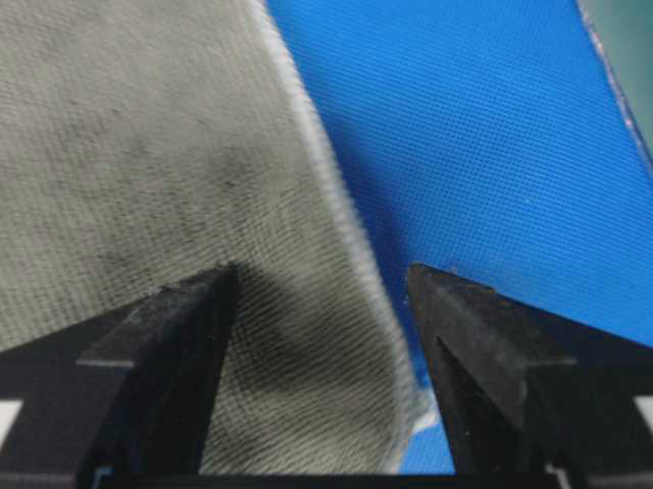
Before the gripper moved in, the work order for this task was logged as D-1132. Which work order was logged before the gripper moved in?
D-1132
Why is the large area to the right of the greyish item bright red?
It isn't red; that area is bright blue.
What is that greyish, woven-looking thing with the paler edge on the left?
A piece of cloth, like a towel
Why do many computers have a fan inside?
The fan moves air over hot parts to keep them from overheating.
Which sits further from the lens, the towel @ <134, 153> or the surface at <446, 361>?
the towel @ <134, 153>
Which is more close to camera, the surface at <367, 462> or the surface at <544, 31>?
the surface at <367, 462>
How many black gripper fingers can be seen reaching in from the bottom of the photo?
Two
